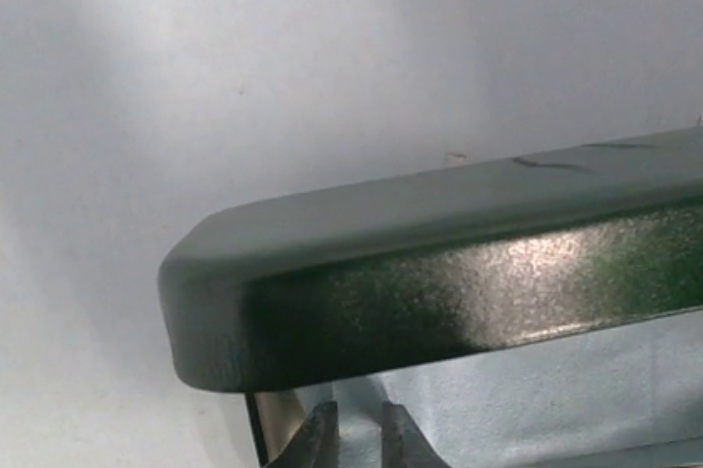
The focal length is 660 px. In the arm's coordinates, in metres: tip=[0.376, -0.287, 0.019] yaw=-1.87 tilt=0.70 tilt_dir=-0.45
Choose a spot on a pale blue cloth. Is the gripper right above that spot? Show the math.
Pale blue cloth: pixel (663, 393)
Spot straight below the gripper: (354, 396)
Error right in the image ≈ 0.078 m
Error up in the image ≈ -0.003 m
Image right, in the arm's axes = (cos(yaw), sin(yaw)) = (cos(-1.87), sin(-1.87)) = (-0.295, -0.956)
Image up, in the arm's axes = (-sin(yaw), cos(yaw)) = (0.956, -0.295)
Move = error right · image right + error up · image up = 0.078 · (-0.295, -0.956) + (-0.003) · (0.956, -0.295) = (-0.026, -0.074) m
Target = tip + move = (0.376, -0.287) + (-0.026, -0.074) = (0.350, -0.361) m
Distance to move = √((-0.026)² + (-0.074)²) = 0.078 m
Lined up (within 0.02 m)? 0.078 ≥ 0.02, so no
